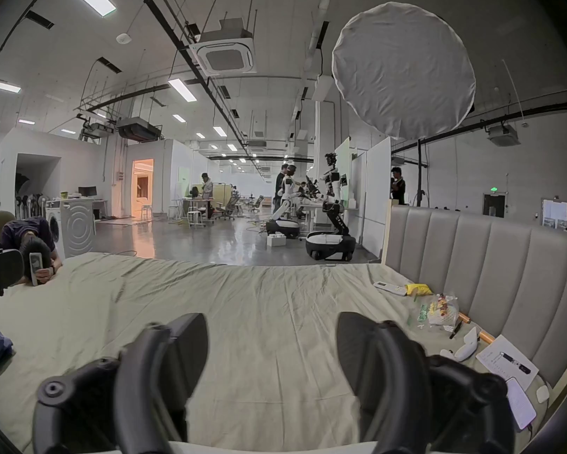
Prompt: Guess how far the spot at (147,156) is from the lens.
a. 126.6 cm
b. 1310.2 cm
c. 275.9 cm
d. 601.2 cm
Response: d.

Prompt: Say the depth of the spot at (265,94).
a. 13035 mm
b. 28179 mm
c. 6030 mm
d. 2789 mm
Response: c.

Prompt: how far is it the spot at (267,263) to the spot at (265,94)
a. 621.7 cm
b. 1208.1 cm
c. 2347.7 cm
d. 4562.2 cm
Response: a.

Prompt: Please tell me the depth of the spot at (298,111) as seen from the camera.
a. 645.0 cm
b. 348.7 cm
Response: a.

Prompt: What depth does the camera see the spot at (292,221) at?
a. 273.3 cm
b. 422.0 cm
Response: b.

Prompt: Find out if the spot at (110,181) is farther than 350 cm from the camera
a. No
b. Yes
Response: b.

